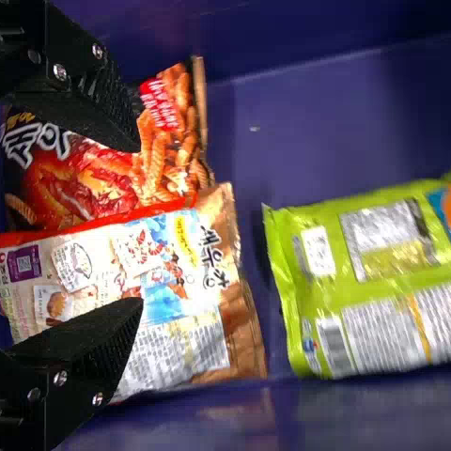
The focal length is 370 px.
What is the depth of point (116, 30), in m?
0.305
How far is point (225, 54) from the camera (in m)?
0.350
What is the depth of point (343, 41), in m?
0.360
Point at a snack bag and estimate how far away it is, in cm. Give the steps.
Pixel: (420, 272)
Edge pixels: (405, 185), (439, 362)
Apparent size = sqrt((439 - 405)**2 + (362 - 185)**2) = 180 px
Physical size ~ 14.0 cm
Depth = focal length * physical size / apparent size = 370 * 14.0 / 180 = 28.8 cm
